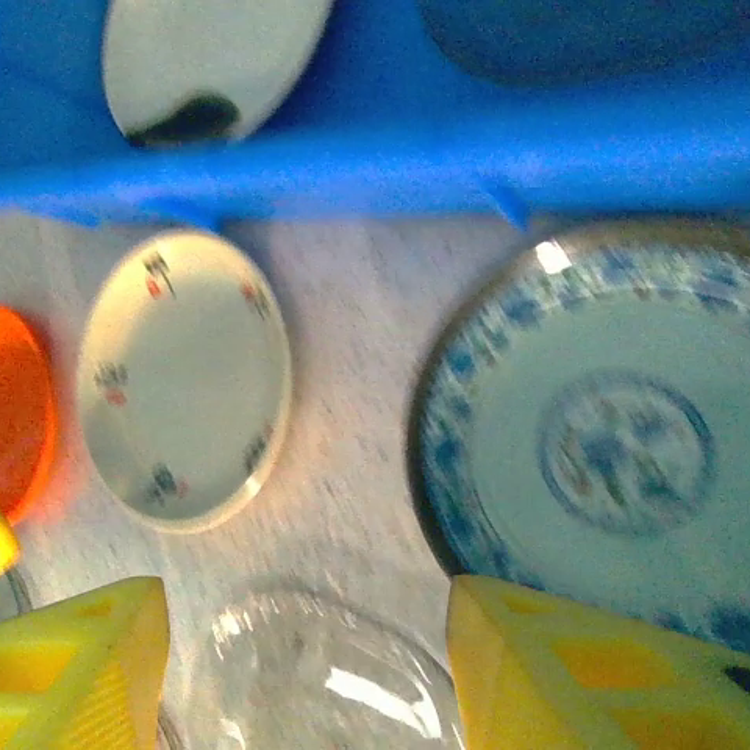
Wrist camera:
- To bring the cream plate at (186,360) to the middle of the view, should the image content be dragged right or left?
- right
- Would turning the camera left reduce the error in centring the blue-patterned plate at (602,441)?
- no
